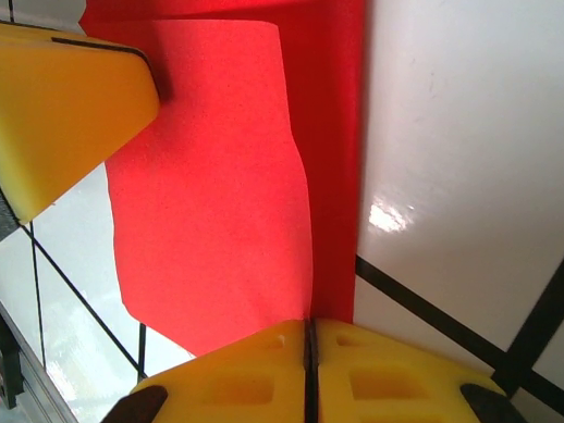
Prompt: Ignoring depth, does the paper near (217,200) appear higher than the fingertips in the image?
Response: yes

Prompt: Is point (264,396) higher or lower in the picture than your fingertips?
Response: lower

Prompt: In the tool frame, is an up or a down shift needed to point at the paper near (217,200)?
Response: up

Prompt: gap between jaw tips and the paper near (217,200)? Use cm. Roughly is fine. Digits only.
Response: 4

